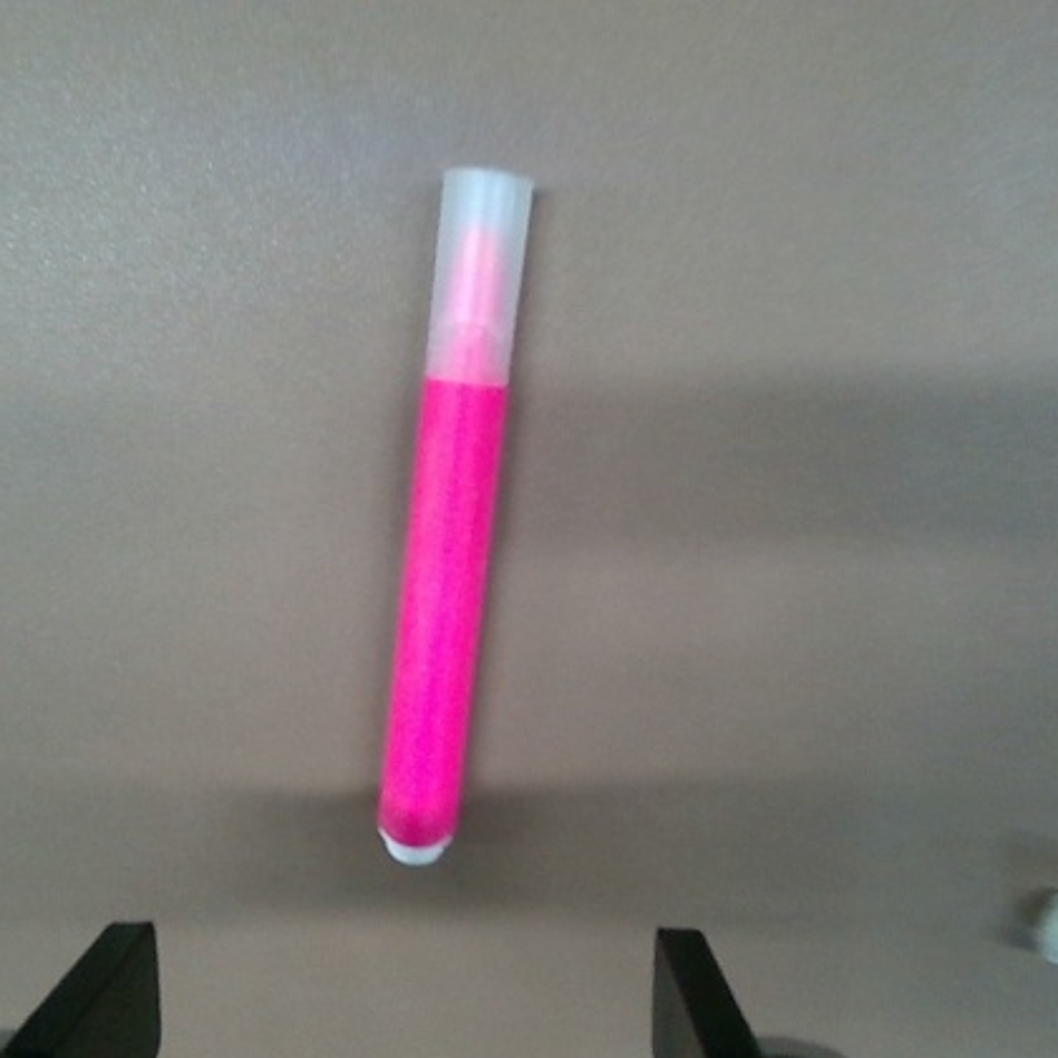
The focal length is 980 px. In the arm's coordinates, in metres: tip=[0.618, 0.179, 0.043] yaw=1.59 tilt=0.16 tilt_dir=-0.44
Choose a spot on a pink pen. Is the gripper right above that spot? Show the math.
Pink pen: pixel (482, 202)
Where the gripper would land: (437, 855)
Error right in the picture ~ 0.009 m
Error up in the picture ~ 0.125 m
Picture right, in the arm's axes = (cos(yaw), sin(yaw)) = (cos(1.59), sin(1.59)) = (-0.019, 1.000)
Picture up, in the arm's axes = (-sin(yaw), cos(yaw)) = (-1.000, -0.019)
Move = error right * picture right + error up * picture up = 0.009 * (-0.019, 1.000) + 0.125 * (-1.000, -0.019) = (-0.125, 0.007) m
New position = tip + move = (0.618, 0.179) + (-0.125, 0.007) = (0.493, 0.186) m
Distance to move = sqrt((-0.125)**2 + 0.007**2) = 0.125 m
Lined up (within 0.02 m)? 0.125 >= 0.02, so no
